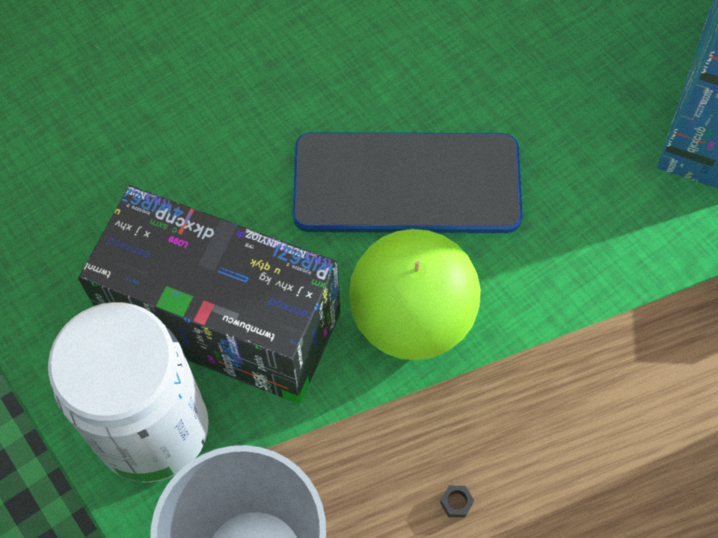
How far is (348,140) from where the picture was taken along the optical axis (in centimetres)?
72.9

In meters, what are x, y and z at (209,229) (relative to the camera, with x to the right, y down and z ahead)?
(-0.082, -0.021, 0.627)

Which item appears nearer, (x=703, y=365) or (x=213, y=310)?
(x=213, y=310)

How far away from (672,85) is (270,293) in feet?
1.05

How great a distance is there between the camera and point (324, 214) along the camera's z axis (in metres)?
0.71

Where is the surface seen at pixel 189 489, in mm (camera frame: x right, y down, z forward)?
(-85, 111, 577)

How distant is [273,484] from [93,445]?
0.312ft

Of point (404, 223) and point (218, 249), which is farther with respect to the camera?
point (404, 223)

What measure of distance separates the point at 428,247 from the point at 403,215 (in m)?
0.08

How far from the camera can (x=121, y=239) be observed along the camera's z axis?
62.5 cm

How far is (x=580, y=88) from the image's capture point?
29.68 inches

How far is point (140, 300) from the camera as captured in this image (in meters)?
0.61

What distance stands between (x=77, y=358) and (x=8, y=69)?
0.952ft

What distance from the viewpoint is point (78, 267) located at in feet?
2.31

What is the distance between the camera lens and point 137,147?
738mm

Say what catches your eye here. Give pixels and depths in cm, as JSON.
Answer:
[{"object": "nut", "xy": [464, 494], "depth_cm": 63.7}, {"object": "box", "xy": [219, 290], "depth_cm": 61.3}]

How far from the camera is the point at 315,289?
0.61 metres
